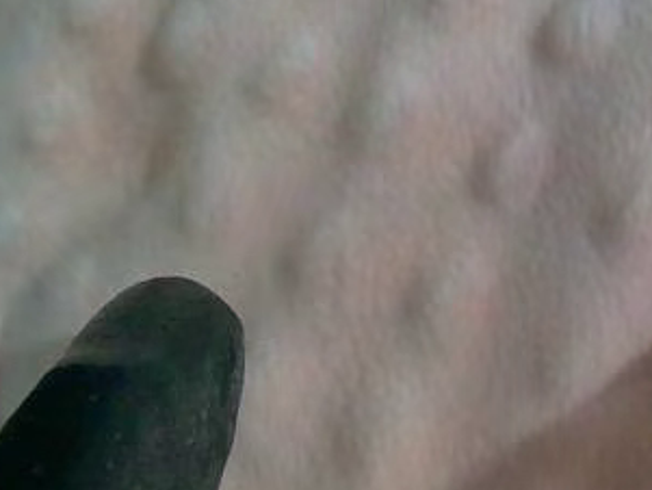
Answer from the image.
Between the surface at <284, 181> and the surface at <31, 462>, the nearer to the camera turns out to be the surface at <31, 462>.
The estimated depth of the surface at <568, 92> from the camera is 11 centimeters.
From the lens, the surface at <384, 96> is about 12 centimeters away.
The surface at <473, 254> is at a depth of 12 centimeters.
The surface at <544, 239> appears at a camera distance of 11 centimeters.
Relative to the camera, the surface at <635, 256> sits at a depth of 11 centimeters.
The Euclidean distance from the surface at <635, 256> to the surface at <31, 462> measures 7 centimeters.
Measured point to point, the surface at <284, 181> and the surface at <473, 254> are 3 centimeters apart.
